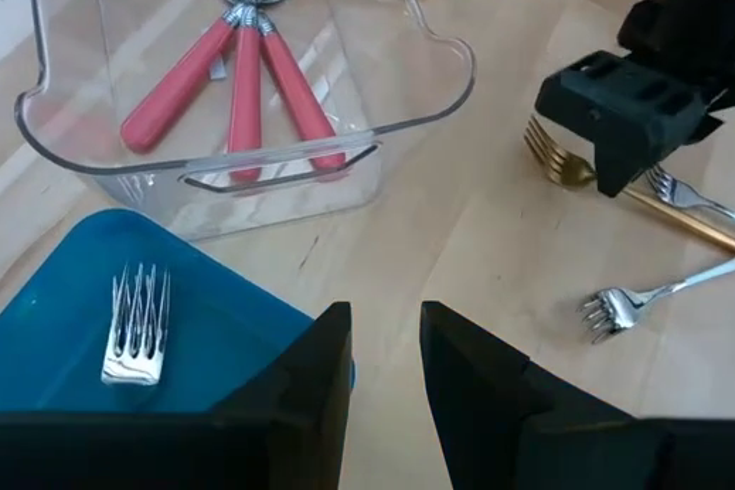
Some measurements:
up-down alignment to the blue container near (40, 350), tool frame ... 6cm down
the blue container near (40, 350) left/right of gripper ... left
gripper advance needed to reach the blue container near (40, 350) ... 7cm
